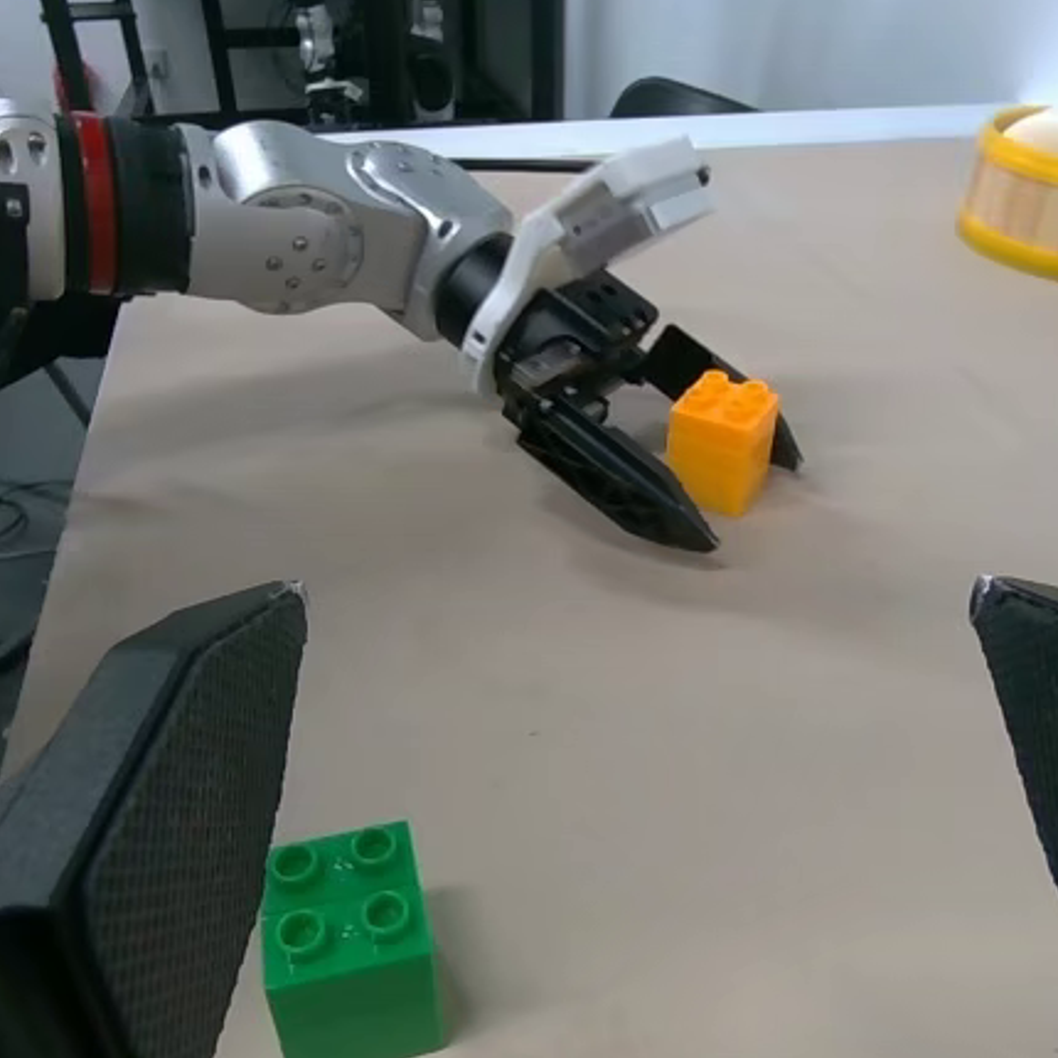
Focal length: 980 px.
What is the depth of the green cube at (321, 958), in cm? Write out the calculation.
Actual span ≈ 3.0 cm
Edges: (262, 971), (431, 936)
Span in the image = sqrt((431 - 262)^2 + (971 - 936)^2) = 173 px
Distance = focal length * actual span / span in the image = 980 * 3.0 / 173 = 17.0 cm
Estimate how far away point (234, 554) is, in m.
0.332
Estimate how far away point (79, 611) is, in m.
0.308
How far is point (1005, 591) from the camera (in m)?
0.096
